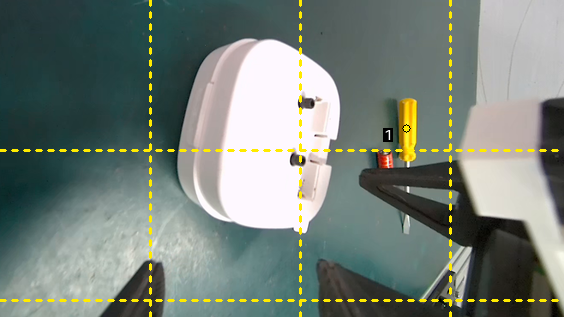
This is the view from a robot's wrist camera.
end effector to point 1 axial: 20 cm.
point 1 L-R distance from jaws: Right by 17 cm.
